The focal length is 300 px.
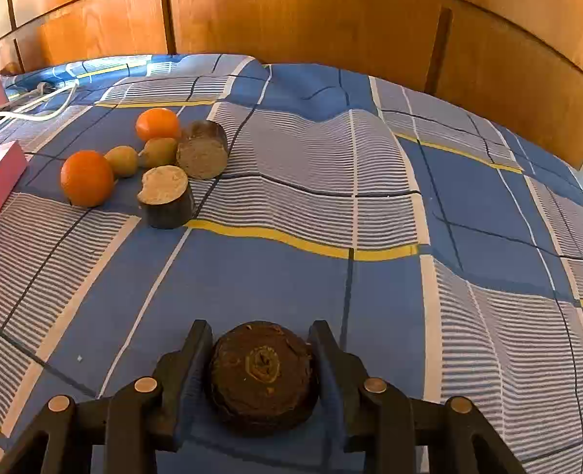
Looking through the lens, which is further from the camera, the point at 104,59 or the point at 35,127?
the point at 104,59

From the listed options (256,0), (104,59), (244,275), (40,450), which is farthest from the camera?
(104,59)

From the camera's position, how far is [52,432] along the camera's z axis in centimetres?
4.3

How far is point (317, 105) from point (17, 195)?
291 millimetres

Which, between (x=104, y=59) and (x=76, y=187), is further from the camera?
(x=104, y=59)

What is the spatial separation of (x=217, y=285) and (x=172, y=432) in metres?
0.086

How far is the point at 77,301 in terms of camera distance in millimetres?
120

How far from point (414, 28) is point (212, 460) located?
47.0 centimetres

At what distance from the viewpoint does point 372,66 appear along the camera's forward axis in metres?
0.358

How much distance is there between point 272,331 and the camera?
0.103m

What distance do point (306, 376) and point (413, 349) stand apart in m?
0.055

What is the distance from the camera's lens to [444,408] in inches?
2.67

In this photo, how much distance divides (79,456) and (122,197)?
0.169 metres

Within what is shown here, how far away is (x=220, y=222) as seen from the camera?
0.553 feet

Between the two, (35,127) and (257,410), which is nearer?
(257,410)

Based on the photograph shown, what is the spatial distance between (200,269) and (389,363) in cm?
10.1

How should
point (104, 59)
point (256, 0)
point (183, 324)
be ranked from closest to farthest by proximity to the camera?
point (183, 324) → point (256, 0) → point (104, 59)

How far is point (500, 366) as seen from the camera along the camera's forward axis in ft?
0.356

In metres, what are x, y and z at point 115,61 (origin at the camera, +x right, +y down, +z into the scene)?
(-0.275, -0.292, 0.361)

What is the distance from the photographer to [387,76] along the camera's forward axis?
0.365 m

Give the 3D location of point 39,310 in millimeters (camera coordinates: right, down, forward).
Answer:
(-131, 38, 111)

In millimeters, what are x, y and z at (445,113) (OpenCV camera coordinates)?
(187, -147, 302)

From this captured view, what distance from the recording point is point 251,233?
0.542 ft
